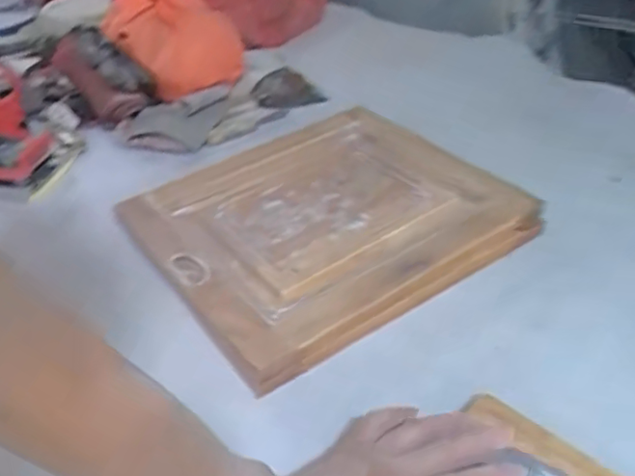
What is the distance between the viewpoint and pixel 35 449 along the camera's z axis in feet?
1.058

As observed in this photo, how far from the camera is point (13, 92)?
0.800 meters

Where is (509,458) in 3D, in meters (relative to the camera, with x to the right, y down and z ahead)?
(0.129, 0.148, 0.419)

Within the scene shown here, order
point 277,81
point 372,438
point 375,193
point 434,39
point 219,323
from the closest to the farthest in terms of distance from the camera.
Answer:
point 372,438, point 219,323, point 375,193, point 277,81, point 434,39

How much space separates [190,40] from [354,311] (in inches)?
22.34

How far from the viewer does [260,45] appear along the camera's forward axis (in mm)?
1130

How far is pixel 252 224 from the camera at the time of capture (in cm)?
67.8

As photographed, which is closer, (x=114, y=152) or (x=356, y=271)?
(x=356, y=271)

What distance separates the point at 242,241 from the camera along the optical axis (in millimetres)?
658

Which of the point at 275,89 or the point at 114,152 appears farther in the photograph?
the point at 275,89

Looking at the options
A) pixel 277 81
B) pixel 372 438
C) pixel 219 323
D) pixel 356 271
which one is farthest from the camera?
pixel 277 81

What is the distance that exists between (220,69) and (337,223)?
38.8 cm

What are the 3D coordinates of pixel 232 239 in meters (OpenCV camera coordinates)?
(-0.091, 0.002, 0.660)

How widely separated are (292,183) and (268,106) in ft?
0.788

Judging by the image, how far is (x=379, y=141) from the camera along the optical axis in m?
0.800

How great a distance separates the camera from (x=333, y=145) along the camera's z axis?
0.815 metres

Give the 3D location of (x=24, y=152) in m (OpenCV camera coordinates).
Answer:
(-0.378, -0.110, 0.802)

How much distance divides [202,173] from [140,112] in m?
0.179

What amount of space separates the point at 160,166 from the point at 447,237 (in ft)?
1.430

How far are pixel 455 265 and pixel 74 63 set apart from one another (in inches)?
24.76

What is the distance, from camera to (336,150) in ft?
2.631

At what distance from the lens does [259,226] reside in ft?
2.212

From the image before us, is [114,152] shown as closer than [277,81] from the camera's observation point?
Yes
